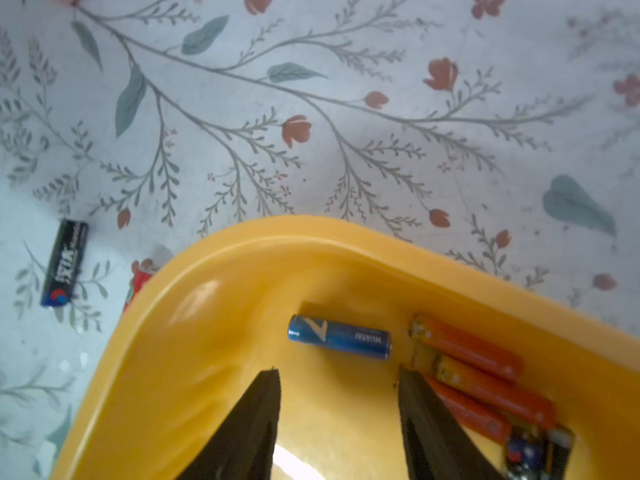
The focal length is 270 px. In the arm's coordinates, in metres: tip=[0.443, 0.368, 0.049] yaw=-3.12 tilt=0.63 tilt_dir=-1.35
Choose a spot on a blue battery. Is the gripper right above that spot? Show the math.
Blue battery: pixel (343, 337)
Spot straight below the gripper: (347, 366)
Offset right in the picture ≈ -0.001 m
Offset up in the picture ≈ 0.014 m
Picture right, in the arm's axes = (cos(yaw), sin(yaw)) = (cos(-3.12), sin(-3.12)) = (-1.000, -0.022)
Picture up, in the arm's axes = (-sin(yaw), cos(yaw)) = (0.022, -1.000)
Move = offset right × picture right + offset up × picture up = -0.001 × (-1.000, -0.022) + 0.014 × (0.022, -1.000) = (0.001, -0.014) m
Target = tip + move = (0.443, 0.368) + (0.001, -0.014) = (0.444, 0.354) m
Distance to move = √(0.001² + (-0.014)²) = 0.014 m
Lined up (within 0.02 m)? 0.014 < 0.02, so yes
